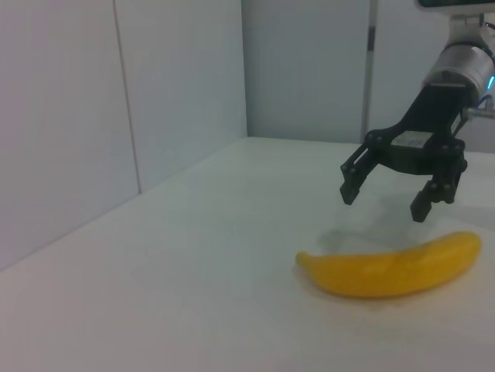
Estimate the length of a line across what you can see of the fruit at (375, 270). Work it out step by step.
Real size ≈ 15.5 cm
Edge pixels: (312, 279), (477, 258)
Size in the image = √((477 − 312)² + (279 − 258)²) = 166 px
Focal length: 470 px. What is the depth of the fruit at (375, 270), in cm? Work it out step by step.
Depth = focal length × real size / size in the image = 470 × 15.5 / 166 = 43.9 cm
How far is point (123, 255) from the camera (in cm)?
49.7
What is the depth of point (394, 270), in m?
0.398
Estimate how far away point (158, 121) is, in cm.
66.9
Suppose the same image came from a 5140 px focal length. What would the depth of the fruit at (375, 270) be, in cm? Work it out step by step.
Depth = focal length × real size / size in the image = 5140 × 15.5 / 166 = 479.9 cm
